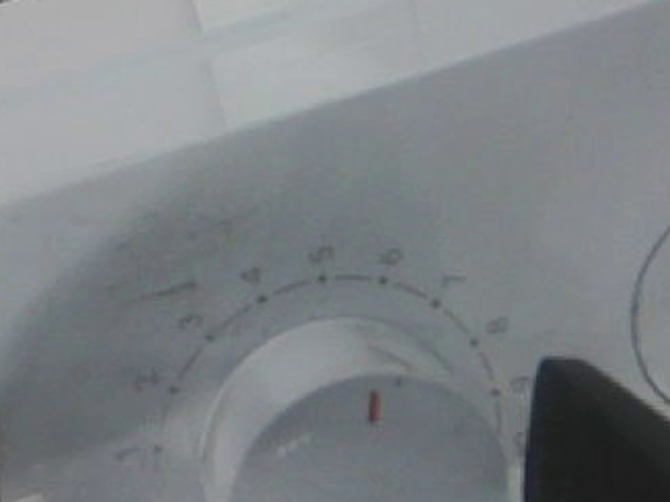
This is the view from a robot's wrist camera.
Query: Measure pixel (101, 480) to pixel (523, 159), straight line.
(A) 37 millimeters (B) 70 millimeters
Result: B
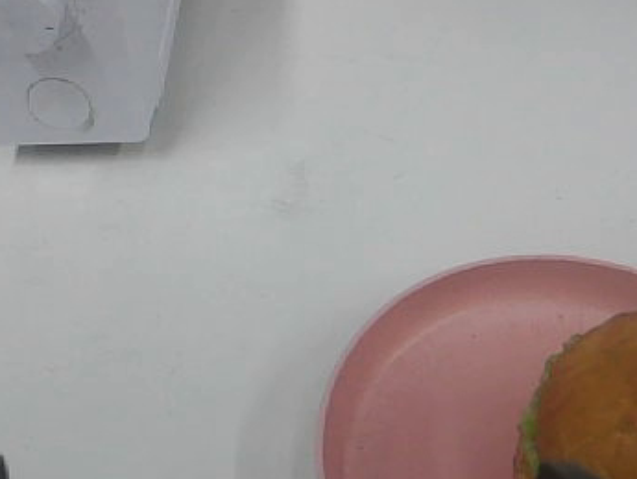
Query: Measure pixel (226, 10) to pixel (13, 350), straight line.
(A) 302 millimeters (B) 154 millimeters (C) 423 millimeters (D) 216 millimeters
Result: A
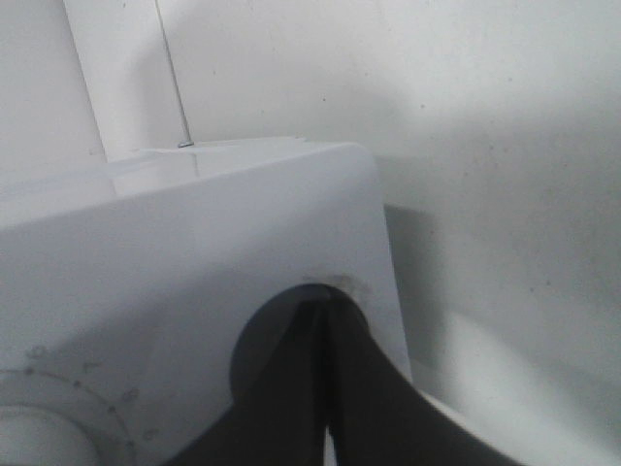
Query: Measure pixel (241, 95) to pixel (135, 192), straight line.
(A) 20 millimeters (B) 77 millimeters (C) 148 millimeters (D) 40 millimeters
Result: C
